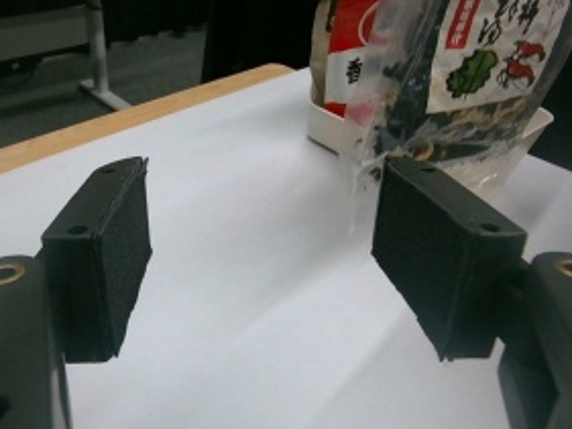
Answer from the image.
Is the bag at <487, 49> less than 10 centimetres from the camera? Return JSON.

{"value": false}

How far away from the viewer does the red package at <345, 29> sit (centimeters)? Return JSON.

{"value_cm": 46.6}

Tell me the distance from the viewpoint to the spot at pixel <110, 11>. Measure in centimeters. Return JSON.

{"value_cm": 229.7}

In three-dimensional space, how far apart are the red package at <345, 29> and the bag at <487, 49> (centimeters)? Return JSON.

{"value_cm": 22.7}

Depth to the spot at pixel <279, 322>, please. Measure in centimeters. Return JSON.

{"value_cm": 33.6}

